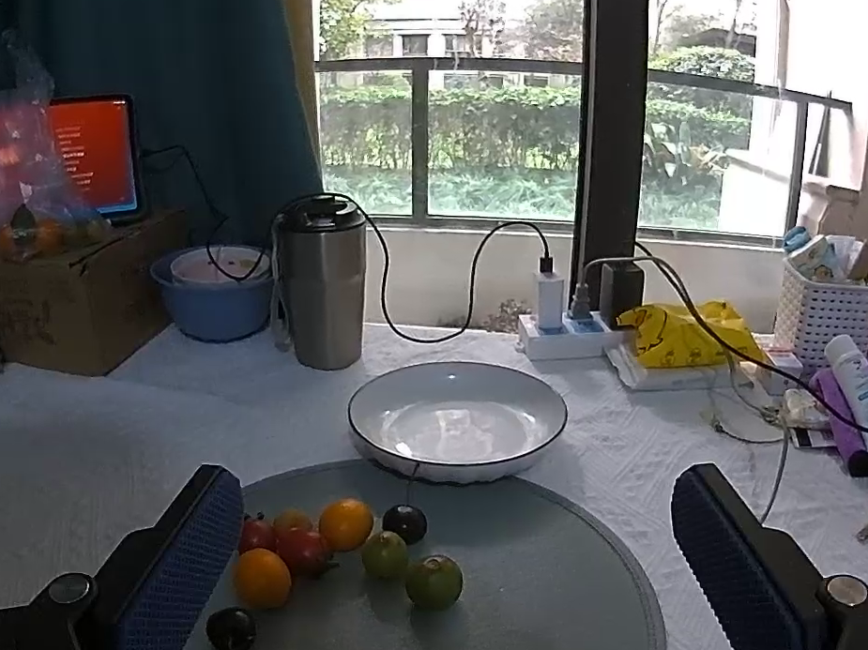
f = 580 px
When shrinking the frame from the right edge only, which survives the crop longest, the power strip located at (573,337) or the steel tumbler located at (325,285)?
the steel tumbler
To protect a centred gripper from the power strip located at (573,337), on which side should a bumper pad go, right or left?
right
